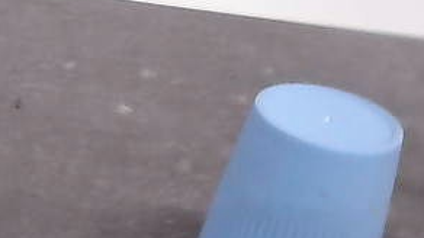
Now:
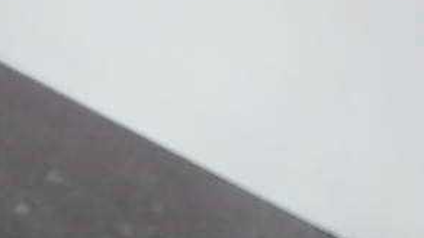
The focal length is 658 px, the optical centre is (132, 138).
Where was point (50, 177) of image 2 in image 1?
[144, 75]
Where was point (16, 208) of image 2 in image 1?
[119, 109]
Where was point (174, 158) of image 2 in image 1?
[270, 25]
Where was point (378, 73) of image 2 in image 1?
out of view
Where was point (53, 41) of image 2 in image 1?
out of view
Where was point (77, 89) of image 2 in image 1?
out of view
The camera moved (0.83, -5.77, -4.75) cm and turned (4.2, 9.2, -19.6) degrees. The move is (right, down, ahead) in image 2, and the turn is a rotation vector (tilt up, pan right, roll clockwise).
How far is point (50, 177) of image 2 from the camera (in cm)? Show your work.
Match in image 1: (144, 75)
Lens distortion: small
With the camera's turn undone = (144, 75) rotated by (-4.2, -9.2, 19.6) degrees = (52, 112)
Shift in y = 112 − 177 = -65 px
Pixels from centre = 112 − 138 = -26 px
Depth = (focal length × move down − pixels from centre × move ahead) ÷ shift = (658 × (-5.77) − (-26) × (-4.75)) ÷ (-65) = (-3796.66 − 123.5) ÷ (-65) = -3920.16 ÷ (-65) = 60.3 cm
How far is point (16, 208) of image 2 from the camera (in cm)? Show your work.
Match in image 1: (119, 109)
Lens distortion: small
With the camera's turn undone = (119, 109) rotated by (-4.2, -9.2, 19.6) degrees = (17, 136)
Shift in y = 136 − 208 = -72 px
Pixels from centre = 136 − 138 = -2 px
Depth = (focal length × move down − pixels from centre × move ahead) ÷ shift = (658 × (-5.77) − (-2) × (-4.75)) ÷ (-72) = (-3796.66 − 9.5) ÷ (-72) = -3806.16 ÷ (-72) = 52.9 cm
